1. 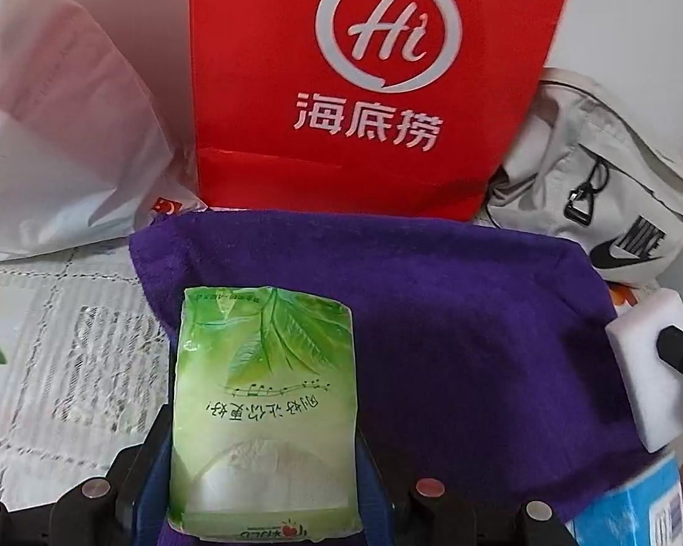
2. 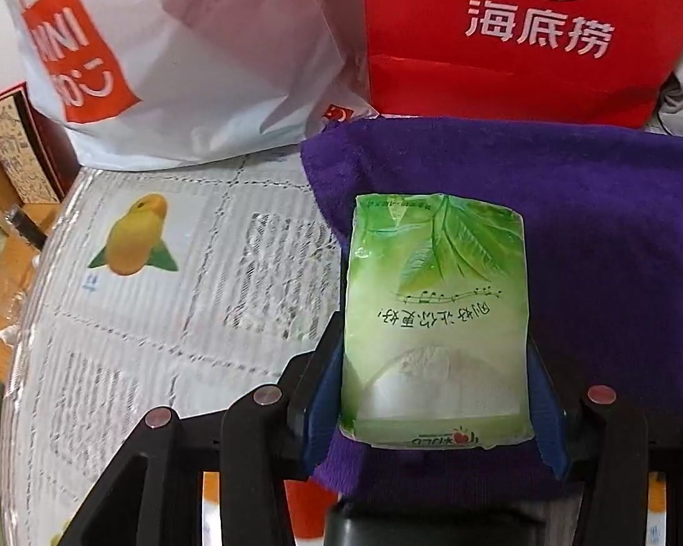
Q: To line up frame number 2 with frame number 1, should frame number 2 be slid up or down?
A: down
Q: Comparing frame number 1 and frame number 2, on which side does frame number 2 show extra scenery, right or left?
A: left
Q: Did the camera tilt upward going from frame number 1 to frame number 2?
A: no
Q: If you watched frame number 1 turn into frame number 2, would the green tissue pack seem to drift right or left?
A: right
